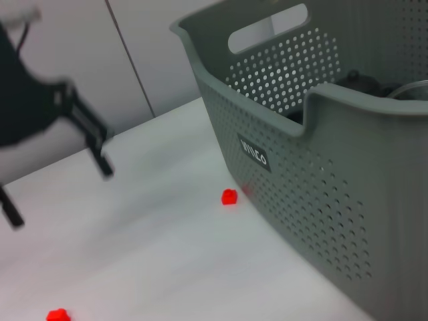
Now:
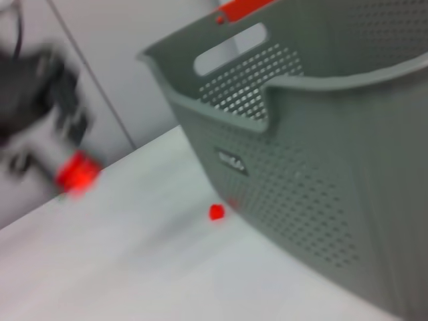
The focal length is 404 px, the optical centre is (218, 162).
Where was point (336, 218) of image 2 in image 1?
[357, 234]
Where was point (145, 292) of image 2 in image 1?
[149, 267]
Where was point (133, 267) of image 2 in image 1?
[140, 239]
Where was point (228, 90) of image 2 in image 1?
[259, 71]
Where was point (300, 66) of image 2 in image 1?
[337, 54]
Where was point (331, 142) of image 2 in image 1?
[368, 161]
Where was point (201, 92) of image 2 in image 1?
[231, 71]
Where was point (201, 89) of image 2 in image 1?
[231, 67]
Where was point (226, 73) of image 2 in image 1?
[259, 54]
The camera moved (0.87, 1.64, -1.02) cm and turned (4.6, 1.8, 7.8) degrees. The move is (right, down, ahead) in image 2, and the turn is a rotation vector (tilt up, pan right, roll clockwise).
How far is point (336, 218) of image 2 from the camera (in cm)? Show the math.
Match in image 1: (357, 234)
Lens distortion: small
With the camera's turn undone = (357, 234) rotated by (-4.6, -1.8, -7.8) degrees = (356, 248)
Parallax in y = 248 - 218 = 30 px
Pixels from centre = 248 - 162 = 86 px
Depth = (focal length * move down - pixels from centre * move ahead) / parallax = (404 * 1.64 - 86 * (-1.02)) / 30 = (662.56 - (-87.72)) / 30 = 750.28 / 30 = 25.0 cm
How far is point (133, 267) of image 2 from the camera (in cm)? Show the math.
Match in image 1: (140, 239)
Lens distortion: small
With the camera's turn undone = (140, 239) rotated by (-4.6, -1.8, -7.8) degrees = (139, 285)
Parallax in y = 285 - 267 = 18 px
Pixels from centre = 285 - 162 = 123 px
Depth = (focal length * move down - pixels from centre * move ahead) / parallax = (404 * 1.64 - 123 * (-1.02)) / 18 = (662.56 - (-125.46)) / 18 = 788.02 / 18 = 43.8 cm
